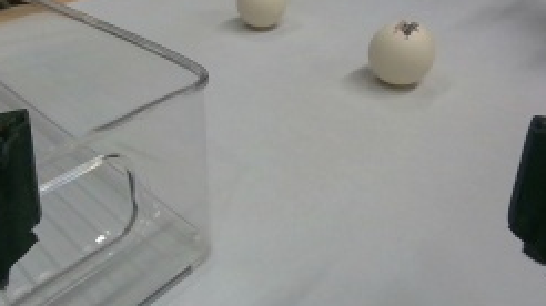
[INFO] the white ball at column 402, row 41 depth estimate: 0.287 metres
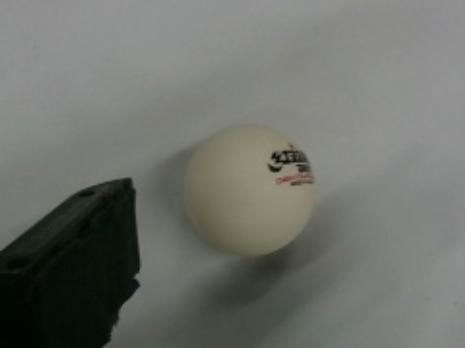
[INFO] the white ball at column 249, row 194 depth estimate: 0.110 metres
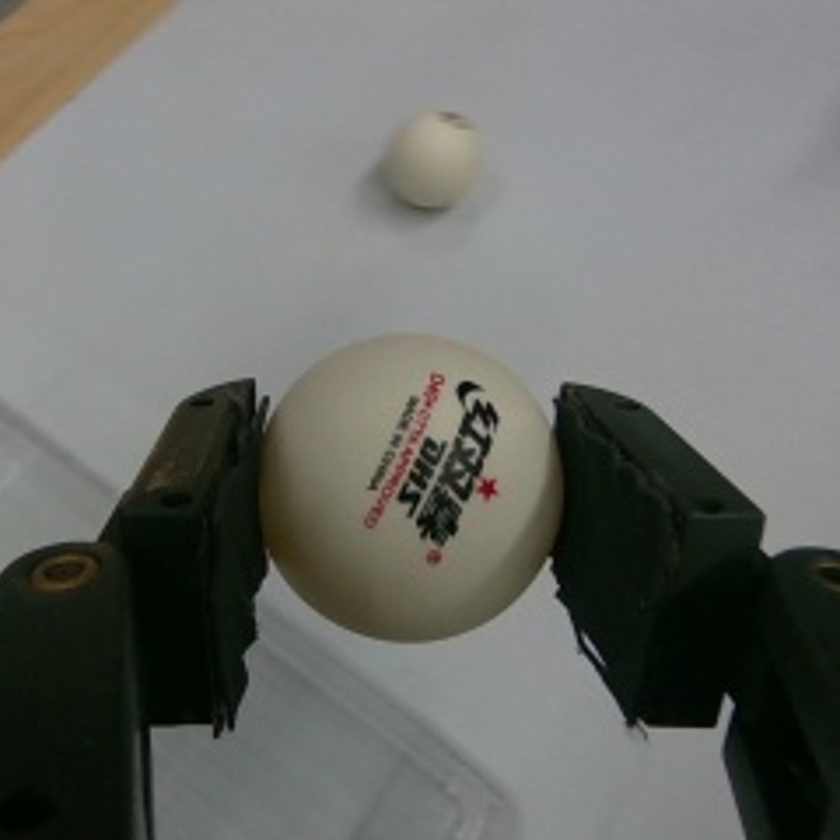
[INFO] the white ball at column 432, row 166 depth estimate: 0.310 metres
